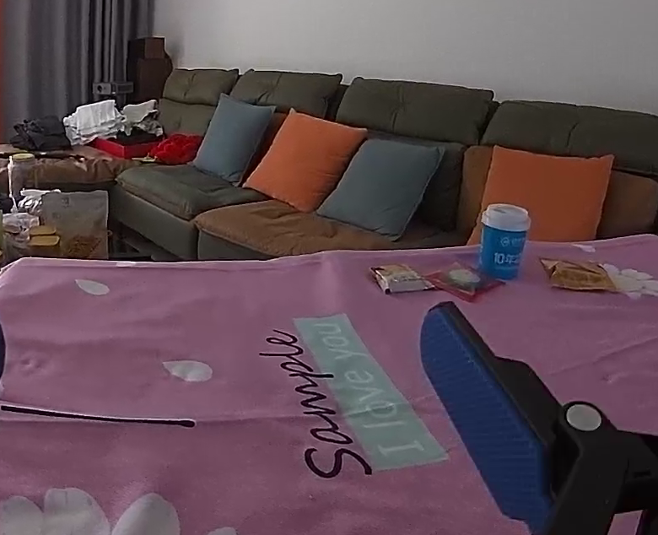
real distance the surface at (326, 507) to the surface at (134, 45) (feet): 13
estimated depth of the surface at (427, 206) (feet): 6
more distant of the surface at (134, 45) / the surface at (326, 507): surface at (134, 45)
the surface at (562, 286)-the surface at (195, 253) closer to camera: surface at (562, 286)
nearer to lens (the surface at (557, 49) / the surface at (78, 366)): surface at (78, 366)
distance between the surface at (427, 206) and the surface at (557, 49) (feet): 3
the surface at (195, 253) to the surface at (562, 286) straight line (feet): 6
